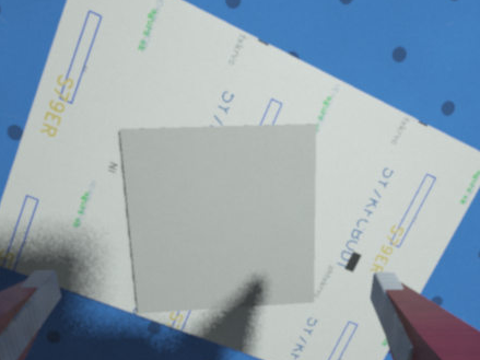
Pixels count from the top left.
Prompt: is the point at 346,264 left of the jaws
Response: no

Prompt: Distance of the book from the gripper fingertips? Roughly is fine.
Response: 10 cm

Prompt: What distance along the pointing axis separates the jaws from the tile? Roughly is fine.
Response: 8 cm

